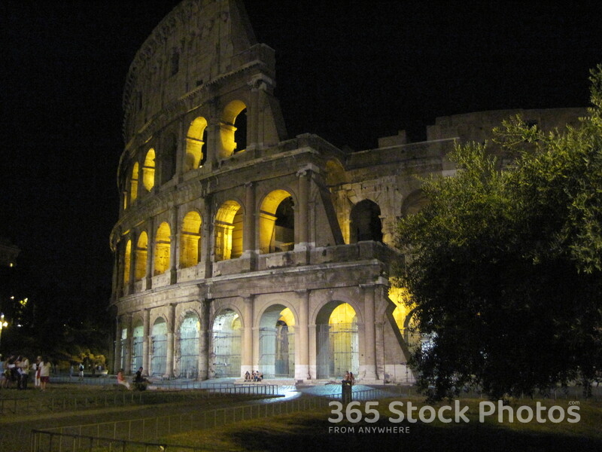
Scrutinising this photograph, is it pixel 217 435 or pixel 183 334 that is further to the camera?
pixel 183 334

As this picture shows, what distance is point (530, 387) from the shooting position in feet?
28.7

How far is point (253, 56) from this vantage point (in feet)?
81.0

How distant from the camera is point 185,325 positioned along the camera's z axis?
2628cm

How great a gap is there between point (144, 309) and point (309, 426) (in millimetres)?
18384

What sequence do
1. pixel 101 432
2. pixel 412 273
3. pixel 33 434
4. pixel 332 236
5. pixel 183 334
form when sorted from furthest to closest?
pixel 183 334 → pixel 332 236 → pixel 412 273 → pixel 101 432 → pixel 33 434

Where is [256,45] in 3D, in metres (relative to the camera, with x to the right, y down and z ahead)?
(-1.82, -7.33, 24.52)

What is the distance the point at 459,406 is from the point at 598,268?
24.3 ft

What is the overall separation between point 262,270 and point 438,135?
8721mm

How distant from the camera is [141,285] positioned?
2862 cm

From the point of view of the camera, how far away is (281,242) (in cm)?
2712

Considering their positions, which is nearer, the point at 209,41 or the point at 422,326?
the point at 422,326

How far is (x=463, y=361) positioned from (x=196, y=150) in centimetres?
2019

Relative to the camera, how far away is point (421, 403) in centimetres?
1413

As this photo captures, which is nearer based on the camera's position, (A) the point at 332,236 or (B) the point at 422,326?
(B) the point at 422,326

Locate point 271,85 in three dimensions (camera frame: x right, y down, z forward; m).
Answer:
(-1.22, -5.75, 24.69)

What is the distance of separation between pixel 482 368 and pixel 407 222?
3.79m

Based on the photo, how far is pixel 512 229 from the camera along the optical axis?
28.4 ft

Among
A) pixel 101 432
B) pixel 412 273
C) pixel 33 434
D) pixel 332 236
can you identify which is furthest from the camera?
pixel 332 236

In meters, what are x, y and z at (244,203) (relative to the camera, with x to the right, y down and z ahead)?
(-2.23, -0.91, 23.98)

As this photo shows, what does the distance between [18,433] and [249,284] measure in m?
13.5

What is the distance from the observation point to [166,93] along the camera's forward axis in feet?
96.1

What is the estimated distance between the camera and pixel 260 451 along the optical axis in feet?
30.3
